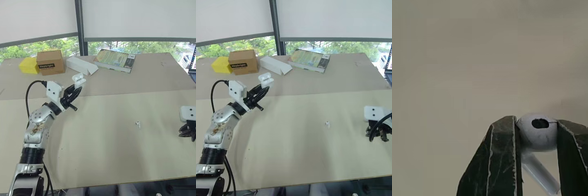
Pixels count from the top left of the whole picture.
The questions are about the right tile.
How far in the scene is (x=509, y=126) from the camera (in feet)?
0.29

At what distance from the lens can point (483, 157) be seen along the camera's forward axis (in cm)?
7.3

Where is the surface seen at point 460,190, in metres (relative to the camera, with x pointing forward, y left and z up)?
(0.065, 0.007, -0.021)

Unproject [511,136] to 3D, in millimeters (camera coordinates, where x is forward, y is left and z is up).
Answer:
(80, -6, -11)

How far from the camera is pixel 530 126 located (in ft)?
0.31

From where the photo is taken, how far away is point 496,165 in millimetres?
69

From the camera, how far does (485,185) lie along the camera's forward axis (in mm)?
65

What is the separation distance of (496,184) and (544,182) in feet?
0.16

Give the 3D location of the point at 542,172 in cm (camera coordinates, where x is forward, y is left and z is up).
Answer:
(10.7, -2.0, -2.9)

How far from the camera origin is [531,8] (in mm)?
138

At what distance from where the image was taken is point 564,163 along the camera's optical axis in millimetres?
85

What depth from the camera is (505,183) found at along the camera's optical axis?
6.4 cm

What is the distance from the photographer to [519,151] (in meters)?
0.08
